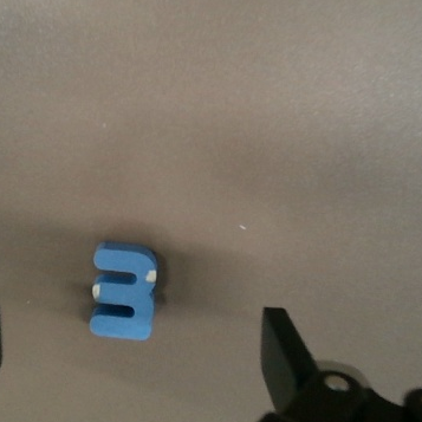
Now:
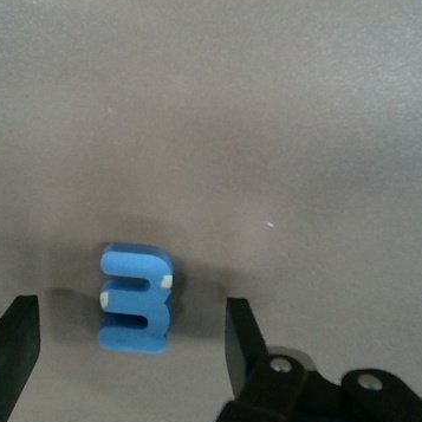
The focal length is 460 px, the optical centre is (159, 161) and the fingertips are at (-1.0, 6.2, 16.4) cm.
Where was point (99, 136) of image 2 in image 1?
[94, 148]
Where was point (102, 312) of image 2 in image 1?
[93, 302]
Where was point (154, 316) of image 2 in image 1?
[140, 306]
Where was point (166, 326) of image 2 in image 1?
[150, 315]
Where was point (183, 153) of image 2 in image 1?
[168, 163]
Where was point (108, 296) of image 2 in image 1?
[99, 288]
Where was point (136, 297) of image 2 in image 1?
[124, 289]
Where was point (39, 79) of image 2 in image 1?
[42, 97]
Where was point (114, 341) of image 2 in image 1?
[104, 328]
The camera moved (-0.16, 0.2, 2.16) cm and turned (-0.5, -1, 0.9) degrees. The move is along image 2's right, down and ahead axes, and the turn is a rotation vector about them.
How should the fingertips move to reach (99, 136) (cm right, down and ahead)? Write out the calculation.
Same point in image 1: (94, 148)
Lens distortion: small
Without the rotation = (94, 148) rotated by (0.5, 1, -0.9) degrees = (102, 145)
Disparity in y = 145 - 136 = 9 px, too small to triangulate
Estimated depth ≈ 14.8 cm
Right of the camera = (x - centre x) * depth / focal length = (99 - 159) * 14.8 / 460 = -1.9 cm
Down from the camera = (y - centre y) * depth / focal length = (136 - 161) * 14.8 / 460 = -0.8 cm
From the fingertips = (right, down, depth) - fingertips = (-1.9, -0.8, 14.8) - (-1.0, 6.2, 16.4) = (-0.9, -7.0, -1.6) cm
If I closed now, would that point be between the fingertips? no
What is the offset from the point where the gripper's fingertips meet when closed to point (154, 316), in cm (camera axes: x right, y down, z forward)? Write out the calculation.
Same point in image 1: (140, 306)
Lens distortion: small
Without the rotation = (140, 306) rotated by (0.5, 1, -0.9) degrees = (150, 302)
Disparity in y = 302 - 316 = -14 px
Pixels from centre = 302 - 161 = 141 px
Depth = (focal length * move down - pixels from centre * move ahead) / disparity = (460 * 0.2 - 141 * 2.16) / (-14) = (92 - 304.56) / (-14) = -212.56 / (-14) = 15.2 cm
Right of the camera = (x - centre x) * depth / focal length = (154 - 159) * 15.2 / 460 = -0.2 cm
Down from the camera = (y - centre y) * depth / focal length = (316 - 161) * 15.2 / 460 = 5.1 cm
From the fingertips = (right, down, depth) - fingertips = (-0.2, 5.1, 15.2) - (-1.0, 6.2, 16.4) = (0.8, -1.1, -1.2) cm
If I closed now, would that point be between the fingertips? maybe
